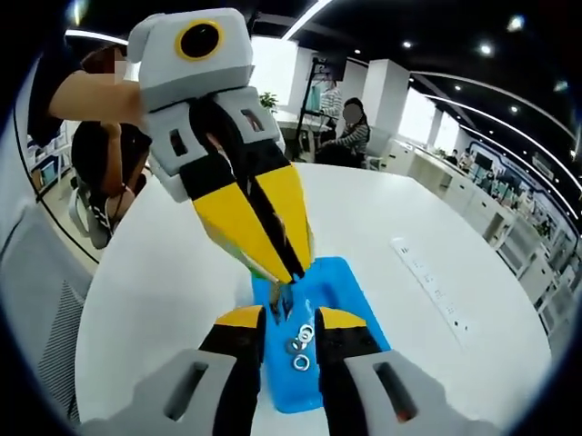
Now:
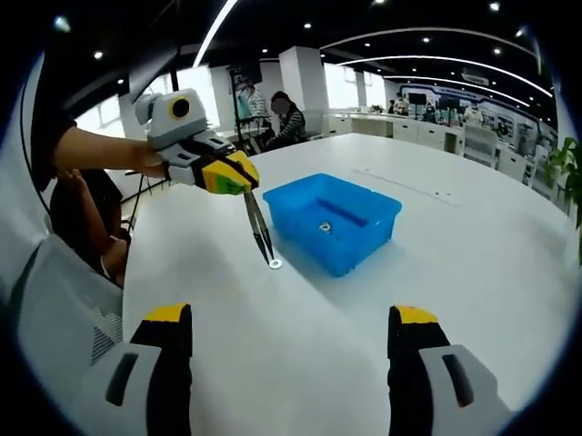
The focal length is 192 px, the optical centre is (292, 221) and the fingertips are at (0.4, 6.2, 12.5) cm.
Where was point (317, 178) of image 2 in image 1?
[333, 264]
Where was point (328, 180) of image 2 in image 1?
[343, 272]
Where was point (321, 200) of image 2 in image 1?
[328, 287]
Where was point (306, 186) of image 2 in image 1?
[320, 268]
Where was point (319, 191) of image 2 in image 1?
[330, 278]
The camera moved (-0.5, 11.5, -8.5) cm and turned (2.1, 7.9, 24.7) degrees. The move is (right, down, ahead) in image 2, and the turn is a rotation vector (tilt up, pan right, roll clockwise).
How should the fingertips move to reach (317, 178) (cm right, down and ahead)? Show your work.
Same point in image 1: (333, 264)
Lens distortion: small
With the camera's turn undone = (333, 264) rotated by (-2.1, -7.9, -24.7) degrees = (322, 255)
Shift in y = 255 - 178 = 77 px
Pixels from centre = 255 - 221 = 34 px
Depth = (focal length * move down - pixels from centre * move ahead) / shift = (192 * 11.5 - 34 * (-8.5)) / 77 = (2208 - (-289)) / 77 = 2497 / 77 = 32.4 cm
Right of the camera: about 4.5 cm
Down from the camera: about -7.5 cm
Offset = (right, down, depth) - fingertips = (4.5, -7.5, 32.4) - (0.4, 6.2, 12.5) = (4.1, -13.7, 19.9) cm
Between the fingers? no
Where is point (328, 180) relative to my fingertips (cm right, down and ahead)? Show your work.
Same point in image 1: (343, 272)
Lens distortion: small
With the camera's turn undone = (343, 272) rotated by (-2.1, -7.9, -24.7) degrees = (334, 258)
Shift in y = 258 - 180 = 78 px
Pixels from centre = 258 - 221 = 37 px
Depth = (focal length * move down - pixels from centre * move ahead) / shift = (192 * 11.5 - 37 * (-8.5)) / 78 = (2208 - (-314.5)) / 78 = 2522.5 / 78 = 32.3 cm
Right of the camera: about 6.3 cm
Down from the camera: about -7.1 cm
Offset = (right, down, depth) - fingertips = (6.3, -7.1, 32.3) - (0.4, 6.2, 12.5) = (5.9, -13.3, 19.8) cm
Between the fingers? no
